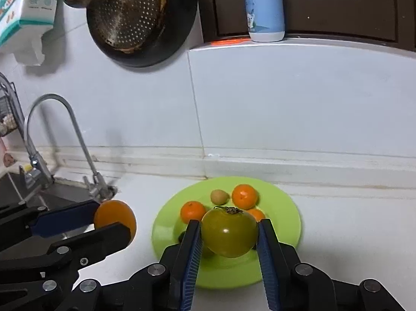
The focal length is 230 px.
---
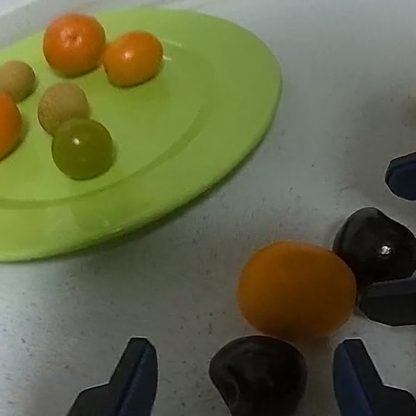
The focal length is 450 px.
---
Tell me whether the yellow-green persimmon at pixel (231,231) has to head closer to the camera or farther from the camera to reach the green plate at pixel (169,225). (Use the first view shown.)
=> Farther.
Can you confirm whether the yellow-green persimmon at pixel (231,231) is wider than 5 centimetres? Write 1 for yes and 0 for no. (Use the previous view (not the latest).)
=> 0
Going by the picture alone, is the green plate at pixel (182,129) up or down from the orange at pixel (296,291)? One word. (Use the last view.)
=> Up.
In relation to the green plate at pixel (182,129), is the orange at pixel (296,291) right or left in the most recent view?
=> Right.
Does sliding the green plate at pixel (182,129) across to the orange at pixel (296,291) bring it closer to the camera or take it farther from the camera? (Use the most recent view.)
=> Closer.
